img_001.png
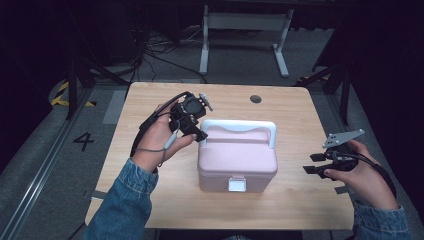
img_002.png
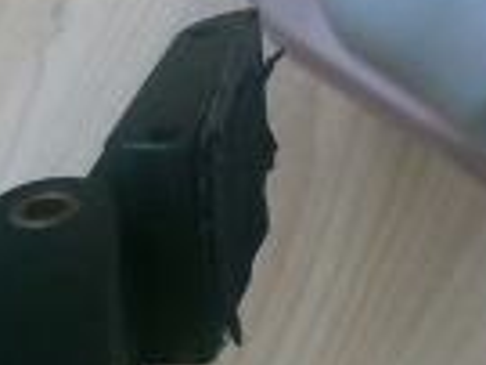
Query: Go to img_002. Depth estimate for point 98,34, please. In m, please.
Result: 0.315 m
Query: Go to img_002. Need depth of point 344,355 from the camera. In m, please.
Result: 0.292 m
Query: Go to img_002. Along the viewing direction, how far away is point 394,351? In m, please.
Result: 0.287 m
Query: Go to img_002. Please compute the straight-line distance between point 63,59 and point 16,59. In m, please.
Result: 0.019 m
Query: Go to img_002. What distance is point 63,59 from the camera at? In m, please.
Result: 0.319 m
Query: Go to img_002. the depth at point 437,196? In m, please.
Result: 0.282 m
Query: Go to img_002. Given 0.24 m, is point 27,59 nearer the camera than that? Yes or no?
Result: no
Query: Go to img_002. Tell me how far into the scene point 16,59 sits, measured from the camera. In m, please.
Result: 0.324 m
